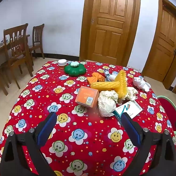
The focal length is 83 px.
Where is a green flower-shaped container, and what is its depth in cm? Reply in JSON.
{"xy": [75, 69], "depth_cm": 33.3}
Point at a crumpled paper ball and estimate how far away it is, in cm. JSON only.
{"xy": [107, 103], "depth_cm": 18.5}
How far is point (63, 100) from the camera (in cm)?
23.6
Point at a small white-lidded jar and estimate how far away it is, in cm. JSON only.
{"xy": [62, 64], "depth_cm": 34.7}
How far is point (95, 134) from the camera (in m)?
0.169
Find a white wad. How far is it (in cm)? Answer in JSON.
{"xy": [141, 83], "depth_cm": 29.0}
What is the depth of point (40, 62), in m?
1.629
